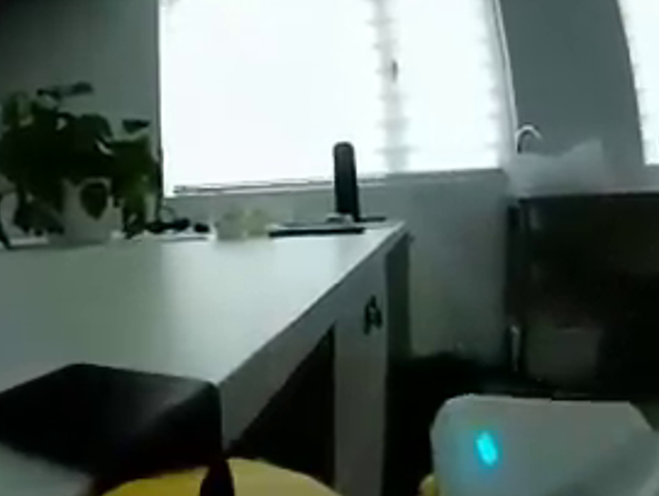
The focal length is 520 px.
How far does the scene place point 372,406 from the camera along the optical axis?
2.006 feet

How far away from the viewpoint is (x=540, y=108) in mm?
2260

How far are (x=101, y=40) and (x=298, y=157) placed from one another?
138.4 cm

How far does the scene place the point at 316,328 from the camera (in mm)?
277

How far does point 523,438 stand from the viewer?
99 mm

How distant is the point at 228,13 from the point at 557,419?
2766 mm

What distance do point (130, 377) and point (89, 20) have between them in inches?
123.33

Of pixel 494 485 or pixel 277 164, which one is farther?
pixel 277 164

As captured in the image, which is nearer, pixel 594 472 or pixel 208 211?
pixel 594 472

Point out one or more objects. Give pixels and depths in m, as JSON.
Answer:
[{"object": "plant", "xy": [59, 162], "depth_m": 0.858}, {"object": "clamp", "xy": [98, 414], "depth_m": 0.109}]

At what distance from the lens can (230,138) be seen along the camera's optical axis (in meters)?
2.54

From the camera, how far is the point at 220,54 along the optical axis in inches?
99.09

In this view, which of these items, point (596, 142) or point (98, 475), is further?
point (596, 142)

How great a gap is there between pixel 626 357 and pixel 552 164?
790 mm

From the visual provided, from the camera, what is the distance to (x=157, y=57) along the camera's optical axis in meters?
2.55

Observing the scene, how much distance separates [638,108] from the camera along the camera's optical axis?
216.7cm

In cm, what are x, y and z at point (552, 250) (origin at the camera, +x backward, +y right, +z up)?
(-178.0, 83.3, -2.0)

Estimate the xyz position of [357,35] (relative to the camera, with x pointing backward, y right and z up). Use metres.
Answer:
(-2.391, 0.171, 1.034)
